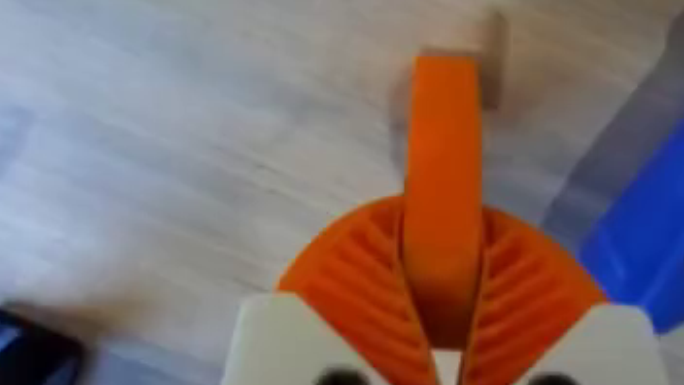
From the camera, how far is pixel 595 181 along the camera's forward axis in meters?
0.257

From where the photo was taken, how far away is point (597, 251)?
0.793 feet

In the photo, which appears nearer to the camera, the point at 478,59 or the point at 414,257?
the point at 414,257

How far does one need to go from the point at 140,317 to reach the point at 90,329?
0.092ft

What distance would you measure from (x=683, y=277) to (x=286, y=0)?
15.9 centimetres

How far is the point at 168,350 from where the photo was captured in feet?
1.136

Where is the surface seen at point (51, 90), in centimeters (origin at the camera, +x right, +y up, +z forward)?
(-10.5, 3.7, 27.6)

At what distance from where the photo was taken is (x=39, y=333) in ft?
1.141

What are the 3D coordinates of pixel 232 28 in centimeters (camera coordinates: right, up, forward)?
(-3.7, 5.6, 25.0)

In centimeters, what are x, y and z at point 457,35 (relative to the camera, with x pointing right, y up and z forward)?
(3.9, 5.2, 23.7)

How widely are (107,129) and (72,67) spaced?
26 millimetres

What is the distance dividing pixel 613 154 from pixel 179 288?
0.632 feet

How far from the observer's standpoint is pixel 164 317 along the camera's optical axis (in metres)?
0.335

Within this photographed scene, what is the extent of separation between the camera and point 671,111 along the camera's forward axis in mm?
236

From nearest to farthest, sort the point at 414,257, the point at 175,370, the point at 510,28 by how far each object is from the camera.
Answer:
the point at 414,257, the point at 510,28, the point at 175,370

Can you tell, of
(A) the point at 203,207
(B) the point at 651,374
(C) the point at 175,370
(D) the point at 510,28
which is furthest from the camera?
(C) the point at 175,370

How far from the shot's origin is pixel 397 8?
23.5 centimetres

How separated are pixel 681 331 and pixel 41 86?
272mm

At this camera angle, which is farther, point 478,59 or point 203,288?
point 203,288

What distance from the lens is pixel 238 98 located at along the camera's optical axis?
0.264 m

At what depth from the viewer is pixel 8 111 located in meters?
0.285

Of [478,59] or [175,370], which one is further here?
[175,370]

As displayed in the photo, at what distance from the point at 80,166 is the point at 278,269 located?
0.087 metres
